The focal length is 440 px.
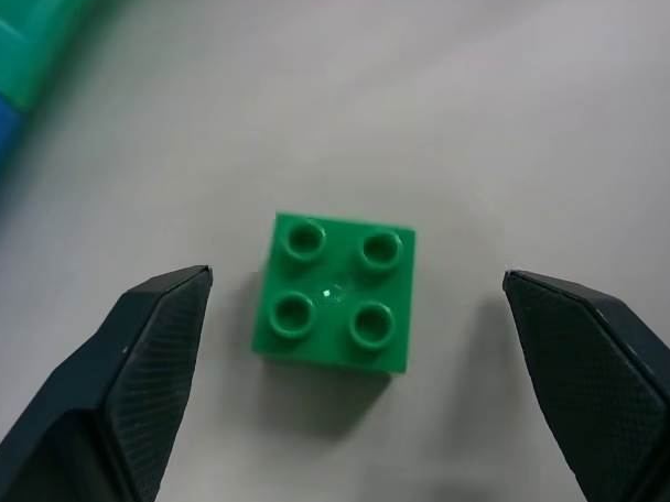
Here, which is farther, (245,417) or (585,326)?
(245,417)

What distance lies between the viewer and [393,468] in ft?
0.325

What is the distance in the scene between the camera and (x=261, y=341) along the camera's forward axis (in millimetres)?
90

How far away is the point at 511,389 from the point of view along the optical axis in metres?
0.101

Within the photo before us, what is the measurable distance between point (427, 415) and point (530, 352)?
0.091ft

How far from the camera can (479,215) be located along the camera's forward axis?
0.118 meters

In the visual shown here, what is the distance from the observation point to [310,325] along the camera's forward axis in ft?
0.295

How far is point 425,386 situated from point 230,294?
5.4 cm

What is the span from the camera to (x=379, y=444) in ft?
0.332

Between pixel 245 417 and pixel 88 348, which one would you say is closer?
pixel 88 348

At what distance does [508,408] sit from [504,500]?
0.062 feet

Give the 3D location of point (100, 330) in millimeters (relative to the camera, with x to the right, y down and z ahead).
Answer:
(-36, 12, 66)

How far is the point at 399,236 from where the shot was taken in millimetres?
98

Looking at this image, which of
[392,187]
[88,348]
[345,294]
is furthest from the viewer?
[392,187]

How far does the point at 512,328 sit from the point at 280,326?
0.057 meters

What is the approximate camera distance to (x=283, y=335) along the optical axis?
0.293ft

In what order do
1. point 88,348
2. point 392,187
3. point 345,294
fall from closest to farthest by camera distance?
1. point 88,348
2. point 345,294
3. point 392,187

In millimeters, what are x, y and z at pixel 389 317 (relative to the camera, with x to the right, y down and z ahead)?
(11, 14, 90)

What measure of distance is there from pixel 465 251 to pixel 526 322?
0.025 metres

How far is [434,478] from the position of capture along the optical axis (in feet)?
0.318

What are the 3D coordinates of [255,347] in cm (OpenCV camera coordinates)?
(-1.7, 2.0, 9.0)

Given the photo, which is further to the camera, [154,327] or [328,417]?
[328,417]
